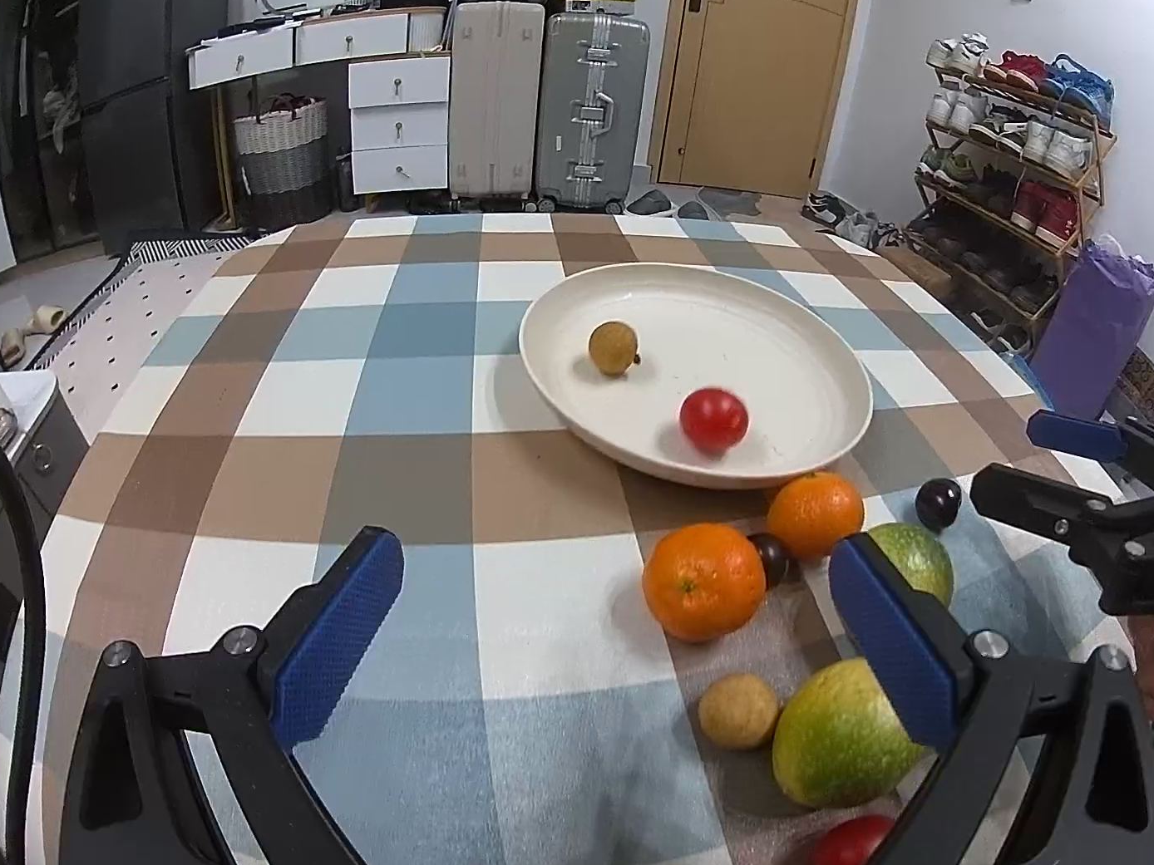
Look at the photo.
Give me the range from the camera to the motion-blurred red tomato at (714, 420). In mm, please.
241 mm.

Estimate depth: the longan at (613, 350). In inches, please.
11.4 in.

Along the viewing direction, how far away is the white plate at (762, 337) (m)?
0.353 m.

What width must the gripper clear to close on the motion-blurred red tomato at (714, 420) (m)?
0.032 m.

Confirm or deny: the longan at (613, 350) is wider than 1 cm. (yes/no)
Yes.

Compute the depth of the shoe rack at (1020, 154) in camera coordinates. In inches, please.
43.1 in.

